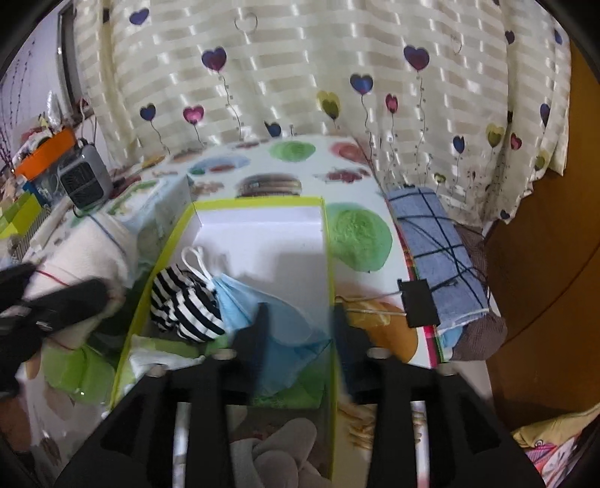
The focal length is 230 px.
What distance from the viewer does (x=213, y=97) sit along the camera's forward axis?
16.59 inches

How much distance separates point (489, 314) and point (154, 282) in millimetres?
668

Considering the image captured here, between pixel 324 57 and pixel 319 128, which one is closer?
pixel 324 57

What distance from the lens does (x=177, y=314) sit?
0.144 m

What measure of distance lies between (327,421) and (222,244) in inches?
7.69

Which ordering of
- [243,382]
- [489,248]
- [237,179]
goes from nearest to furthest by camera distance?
1. [243,382]
2. [237,179]
3. [489,248]

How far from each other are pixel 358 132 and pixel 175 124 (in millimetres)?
426

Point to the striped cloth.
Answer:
(187, 304)

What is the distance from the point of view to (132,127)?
0.426 metres

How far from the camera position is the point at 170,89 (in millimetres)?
373

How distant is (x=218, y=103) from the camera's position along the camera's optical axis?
436 mm

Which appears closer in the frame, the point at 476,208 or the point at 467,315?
the point at 467,315

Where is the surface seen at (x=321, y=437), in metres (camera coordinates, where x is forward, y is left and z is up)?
(0.103, -0.013, -0.110)

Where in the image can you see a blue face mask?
(289, 326)

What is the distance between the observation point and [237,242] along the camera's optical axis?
240 mm

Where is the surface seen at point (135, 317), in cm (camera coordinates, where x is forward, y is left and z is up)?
(14.7, 13.2, -5.3)

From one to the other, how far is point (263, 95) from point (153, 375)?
52.4 cm

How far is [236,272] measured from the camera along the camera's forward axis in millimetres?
213

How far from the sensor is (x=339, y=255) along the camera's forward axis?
226 mm
